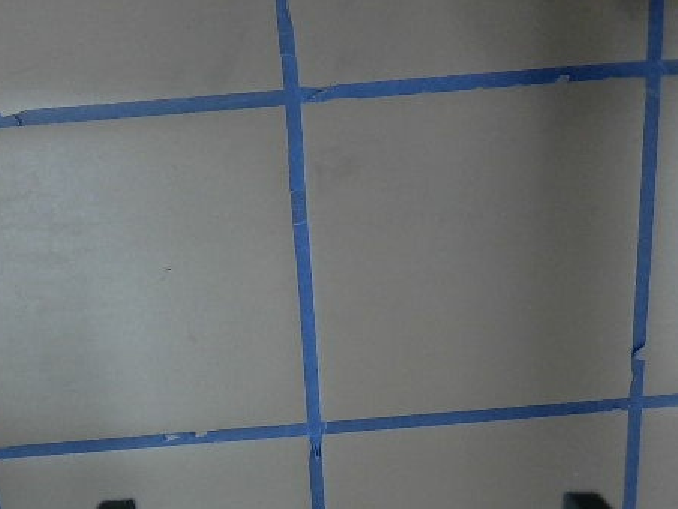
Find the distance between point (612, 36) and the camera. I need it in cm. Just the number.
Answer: 46.2
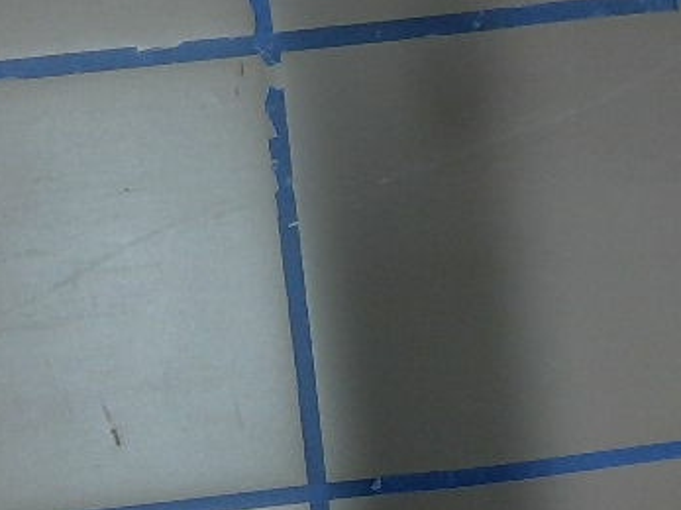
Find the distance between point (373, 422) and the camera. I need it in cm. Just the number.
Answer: 48.8
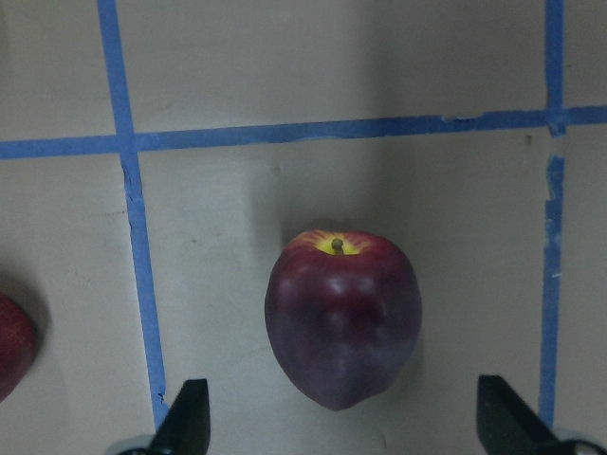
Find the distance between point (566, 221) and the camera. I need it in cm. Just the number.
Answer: 25.5
